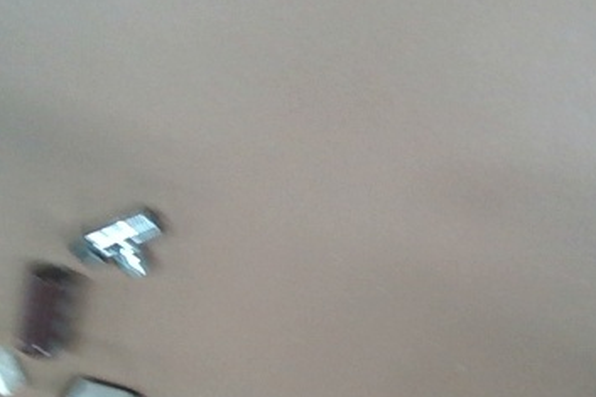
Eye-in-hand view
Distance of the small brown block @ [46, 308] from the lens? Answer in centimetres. 45.1
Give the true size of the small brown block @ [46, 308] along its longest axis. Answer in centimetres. 6.6
